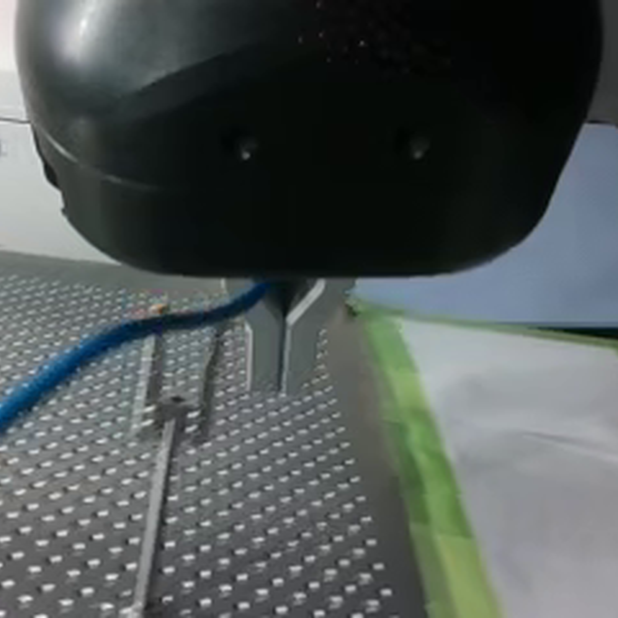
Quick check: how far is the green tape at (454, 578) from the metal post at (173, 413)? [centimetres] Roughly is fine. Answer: 22 centimeters
